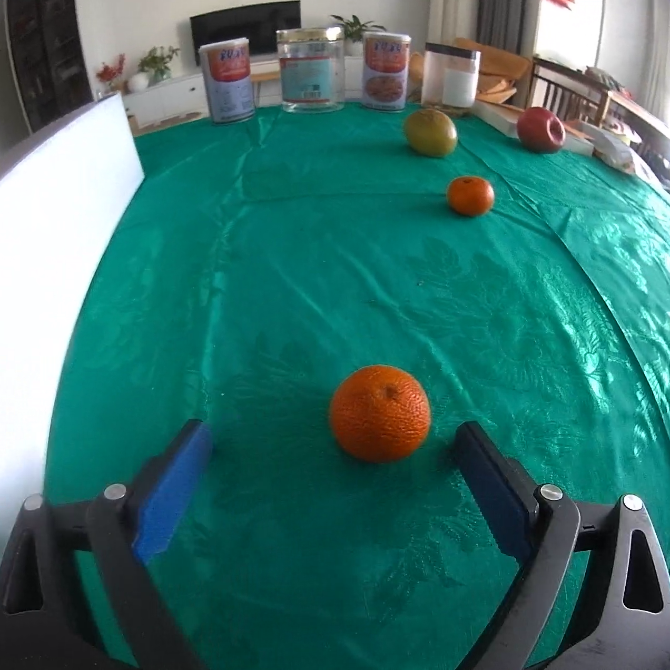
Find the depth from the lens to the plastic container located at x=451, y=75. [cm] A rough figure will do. About 33 cm from the camera.
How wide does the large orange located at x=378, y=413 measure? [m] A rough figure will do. Somewhere near 0.03 m.
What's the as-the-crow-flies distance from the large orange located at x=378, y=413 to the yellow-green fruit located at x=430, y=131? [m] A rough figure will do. About 0.27 m, straight-line.
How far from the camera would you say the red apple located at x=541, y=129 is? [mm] 286 mm from the camera.
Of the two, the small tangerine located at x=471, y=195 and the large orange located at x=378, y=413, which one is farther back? The small tangerine is deeper.
